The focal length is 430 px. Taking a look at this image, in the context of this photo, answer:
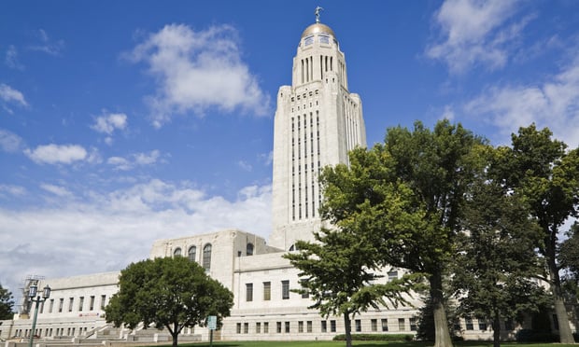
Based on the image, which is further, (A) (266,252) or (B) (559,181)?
(A) (266,252)

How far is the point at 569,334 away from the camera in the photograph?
1305 inches

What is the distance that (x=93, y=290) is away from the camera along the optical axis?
75000mm

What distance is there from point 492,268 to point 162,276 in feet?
90.8

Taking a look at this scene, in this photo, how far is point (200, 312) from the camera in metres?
41.0

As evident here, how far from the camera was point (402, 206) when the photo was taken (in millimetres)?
29547

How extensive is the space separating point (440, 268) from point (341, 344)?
11.9m

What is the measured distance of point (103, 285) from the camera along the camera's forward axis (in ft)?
242

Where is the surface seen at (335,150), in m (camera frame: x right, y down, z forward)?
(7.92, -3.92, 73.69)

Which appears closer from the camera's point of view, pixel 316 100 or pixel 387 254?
pixel 387 254

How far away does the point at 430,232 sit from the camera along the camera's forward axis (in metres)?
29.6

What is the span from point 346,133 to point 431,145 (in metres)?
47.0

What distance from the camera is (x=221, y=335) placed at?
189ft

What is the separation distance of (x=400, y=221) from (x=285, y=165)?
49965mm

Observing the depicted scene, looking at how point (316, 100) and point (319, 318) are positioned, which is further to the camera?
point (316, 100)

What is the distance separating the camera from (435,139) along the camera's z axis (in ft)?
105

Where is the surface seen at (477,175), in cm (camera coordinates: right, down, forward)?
(1403, 17, 3206)

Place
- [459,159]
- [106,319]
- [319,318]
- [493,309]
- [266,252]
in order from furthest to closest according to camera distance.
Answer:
[266,252], [319,318], [106,319], [459,159], [493,309]

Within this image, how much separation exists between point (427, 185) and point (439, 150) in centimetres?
274

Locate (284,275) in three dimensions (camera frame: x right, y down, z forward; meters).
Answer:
(-0.67, 13.37, 56.22)

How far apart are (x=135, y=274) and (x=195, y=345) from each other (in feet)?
37.7

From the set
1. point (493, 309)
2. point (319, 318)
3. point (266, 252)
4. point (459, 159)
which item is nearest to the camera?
point (493, 309)

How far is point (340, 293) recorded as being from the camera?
27.0 metres
